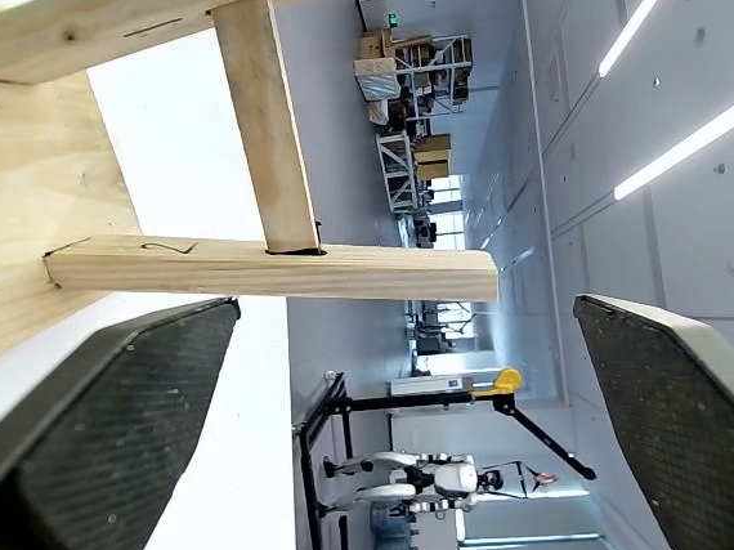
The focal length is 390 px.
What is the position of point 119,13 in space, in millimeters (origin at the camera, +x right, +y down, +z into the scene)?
(-94, -100, 160)

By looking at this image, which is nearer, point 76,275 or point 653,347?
point 653,347

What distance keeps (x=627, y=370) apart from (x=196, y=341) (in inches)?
3.44

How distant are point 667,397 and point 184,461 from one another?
0.091 m

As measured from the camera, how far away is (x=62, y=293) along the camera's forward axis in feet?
0.670

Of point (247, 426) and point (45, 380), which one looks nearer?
point (45, 380)

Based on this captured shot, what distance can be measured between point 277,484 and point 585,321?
45.8cm

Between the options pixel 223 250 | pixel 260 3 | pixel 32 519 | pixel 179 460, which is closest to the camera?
pixel 32 519

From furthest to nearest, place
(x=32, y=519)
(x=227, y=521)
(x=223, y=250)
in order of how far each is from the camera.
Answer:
(x=227, y=521), (x=223, y=250), (x=32, y=519)

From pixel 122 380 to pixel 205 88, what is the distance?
1.310ft

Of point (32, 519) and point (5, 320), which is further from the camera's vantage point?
point (5, 320)

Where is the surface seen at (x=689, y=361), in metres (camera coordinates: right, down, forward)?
(0.050, 0.013, 0.057)

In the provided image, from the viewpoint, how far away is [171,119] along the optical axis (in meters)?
0.338

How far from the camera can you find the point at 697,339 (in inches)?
2.33

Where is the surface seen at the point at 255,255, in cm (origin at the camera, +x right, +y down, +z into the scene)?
(-5.4, -0.9, 19.6)

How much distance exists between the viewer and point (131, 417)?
6.4 cm

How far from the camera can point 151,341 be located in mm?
69

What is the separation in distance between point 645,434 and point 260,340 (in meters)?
0.420

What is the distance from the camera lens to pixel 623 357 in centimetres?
7.5

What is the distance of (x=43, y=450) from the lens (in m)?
0.048

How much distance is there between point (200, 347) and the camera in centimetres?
8.5

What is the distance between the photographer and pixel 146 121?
12.14 inches

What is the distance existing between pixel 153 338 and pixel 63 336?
20.1 centimetres
